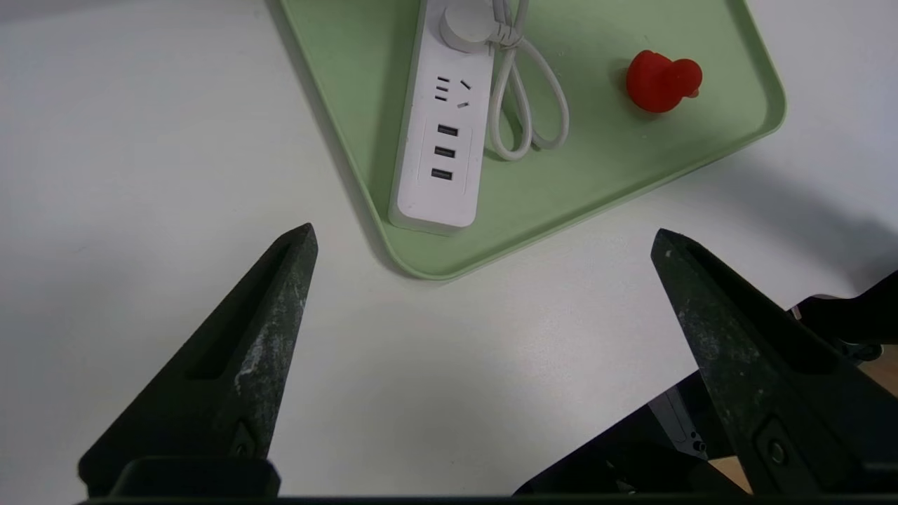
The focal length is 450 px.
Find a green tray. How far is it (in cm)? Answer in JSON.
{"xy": [631, 149], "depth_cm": 34.7}
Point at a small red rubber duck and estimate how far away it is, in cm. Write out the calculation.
Pixel: (662, 79)
Edge pixels: (627, 76), (697, 92)
Apparent size = sqrt((697 - 627)^2 + (92 - 76)^2) = 72 px
Physical size: about 5.1 cm
Depth = focal length * physical size / apparent size = 450 * 5.1 / 72 = 31.9 cm
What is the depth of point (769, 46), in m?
0.410
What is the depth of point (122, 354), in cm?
23.8
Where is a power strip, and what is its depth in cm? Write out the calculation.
Pixel: (450, 76)
Edge pixels: (405, 111), (485, 122)
Apparent size = sqrt((485 - 405)^2 + (122 - 111)^2) = 81 px
Physical size: about 5.0 cm
Depth = focal length * physical size / apparent size = 450 * 5.0 / 81 = 27.8 cm
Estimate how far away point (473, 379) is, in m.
0.291
